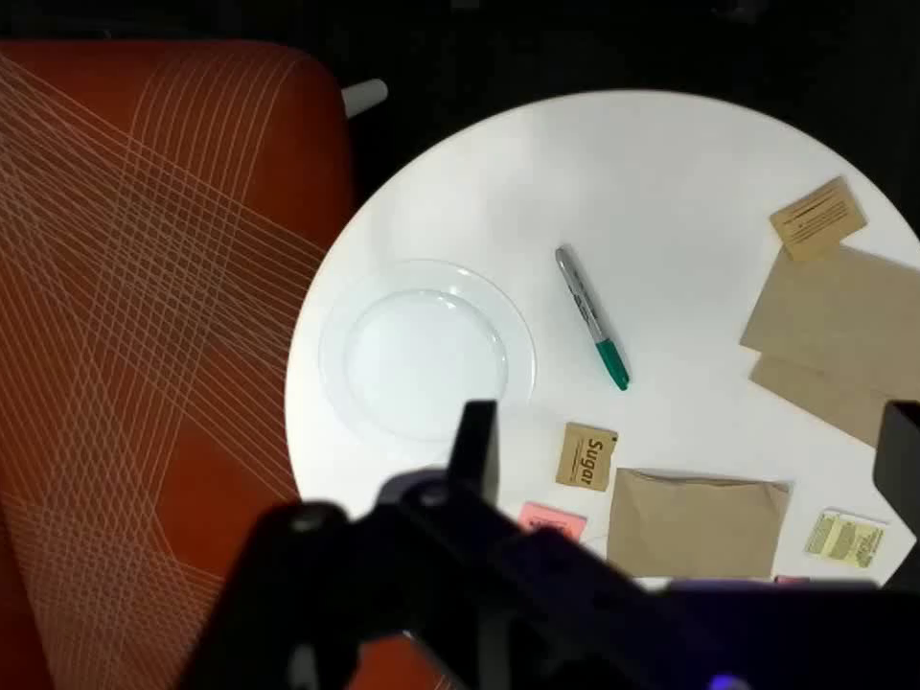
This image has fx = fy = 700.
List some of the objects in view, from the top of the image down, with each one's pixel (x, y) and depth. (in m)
brown sugar packet: [816, 222], 0.564 m
clear plate: [404, 346], 0.606 m
green marker pen: [609, 354], 0.596 m
brown sugar packet: [585, 459], 0.643 m
brown paper envelope: [659, 526], 0.665 m
yellow sweetener packet: [837, 536], 0.668 m

